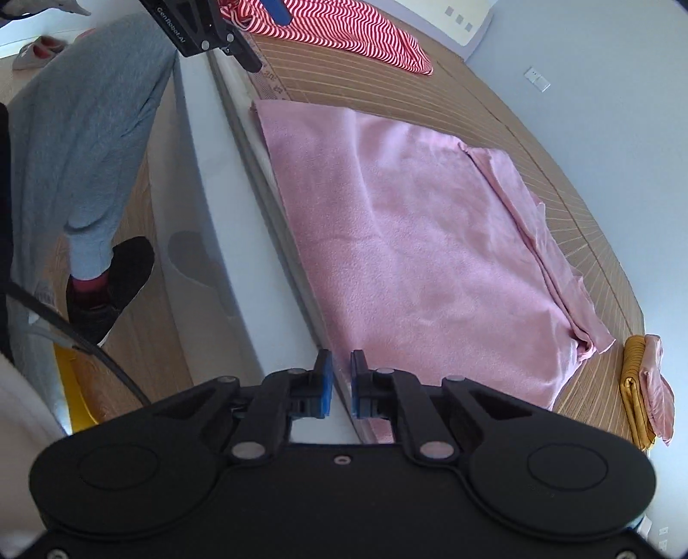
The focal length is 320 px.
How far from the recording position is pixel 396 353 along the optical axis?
18.4 centimetres

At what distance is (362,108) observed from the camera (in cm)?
34.9

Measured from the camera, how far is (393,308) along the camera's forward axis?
0.652 ft

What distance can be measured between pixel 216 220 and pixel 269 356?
0.087 metres

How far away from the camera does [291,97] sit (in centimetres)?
29.1

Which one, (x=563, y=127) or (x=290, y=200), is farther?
(x=563, y=127)

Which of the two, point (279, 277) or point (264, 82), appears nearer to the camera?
point (279, 277)

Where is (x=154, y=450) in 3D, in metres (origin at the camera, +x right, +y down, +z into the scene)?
(-0.038, 0.034, 0.050)

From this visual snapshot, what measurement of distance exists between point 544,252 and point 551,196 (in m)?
0.452

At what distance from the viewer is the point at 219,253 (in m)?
0.171

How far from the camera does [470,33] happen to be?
1492 millimetres

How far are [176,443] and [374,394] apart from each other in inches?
2.47

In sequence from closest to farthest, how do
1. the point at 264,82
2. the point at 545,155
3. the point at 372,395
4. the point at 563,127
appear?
the point at 372,395
the point at 264,82
the point at 545,155
the point at 563,127

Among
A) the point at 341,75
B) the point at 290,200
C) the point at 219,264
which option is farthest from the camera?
the point at 341,75

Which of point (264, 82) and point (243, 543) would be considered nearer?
point (243, 543)

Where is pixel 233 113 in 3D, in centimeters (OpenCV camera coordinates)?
(-8.9, -13.9, 22.8)

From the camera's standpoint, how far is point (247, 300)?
6.44 inches

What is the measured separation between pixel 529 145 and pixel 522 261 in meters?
0.944

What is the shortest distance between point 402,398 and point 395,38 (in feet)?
2.387

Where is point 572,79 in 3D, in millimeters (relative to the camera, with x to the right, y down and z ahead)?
(1329, -1170, 1202)

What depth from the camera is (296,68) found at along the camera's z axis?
34.1cm

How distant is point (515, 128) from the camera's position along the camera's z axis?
1021 mm

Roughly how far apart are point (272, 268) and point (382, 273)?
72 millimetres
